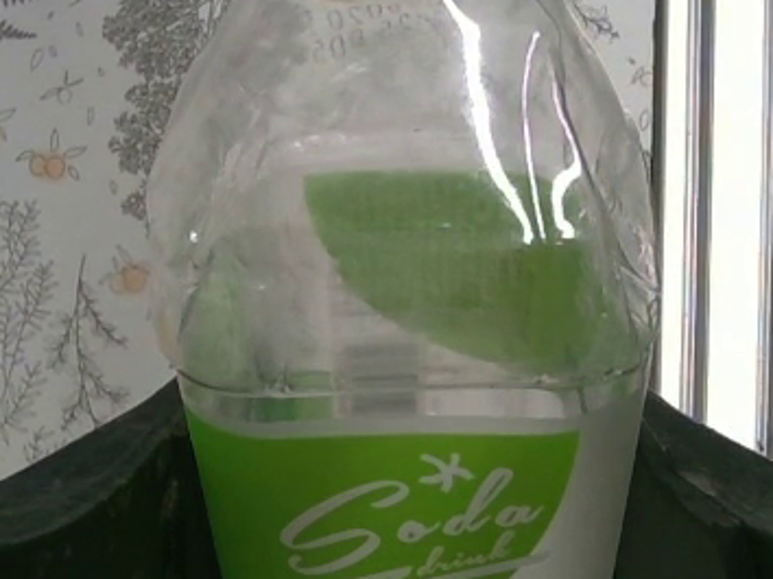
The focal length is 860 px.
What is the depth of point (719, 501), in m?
0.082
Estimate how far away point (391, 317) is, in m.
0.082
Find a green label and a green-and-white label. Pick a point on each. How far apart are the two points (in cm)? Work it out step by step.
Green label: pixel (361, 542), depth ≈ 9.1 cm
Green-and-white label: pixel (420, 577), depth ≈ 9.3 cm
Gap in the image plane ≈ 0.8 cm
Depth gap = 9.3 - 9.1 = 0.2 cm
Distance = √(gap in the image plane² + depth gap²) = √(0.8² + 0.2²) = 0.8 cm
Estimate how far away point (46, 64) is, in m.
0.375
